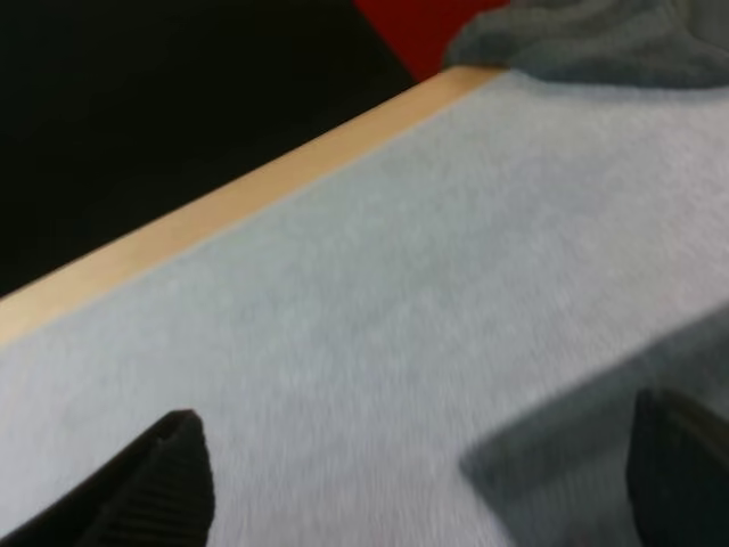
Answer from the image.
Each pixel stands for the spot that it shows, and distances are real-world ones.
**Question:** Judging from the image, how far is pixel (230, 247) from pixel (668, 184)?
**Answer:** Around 277 millimetres.

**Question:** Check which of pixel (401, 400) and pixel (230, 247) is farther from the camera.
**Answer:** Pixel (230, 247).

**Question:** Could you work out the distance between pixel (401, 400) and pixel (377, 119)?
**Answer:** Around 213 millimetres.

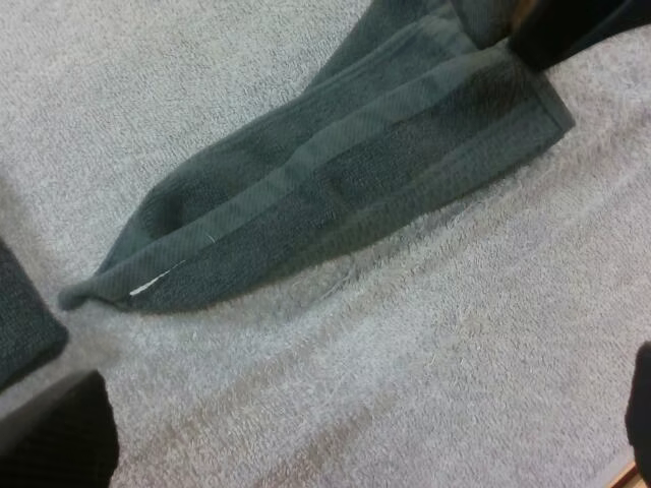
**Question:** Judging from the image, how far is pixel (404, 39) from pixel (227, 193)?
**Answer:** Around 130 millimetres.

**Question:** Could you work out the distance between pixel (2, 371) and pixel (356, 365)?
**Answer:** Around 156 millimetres.

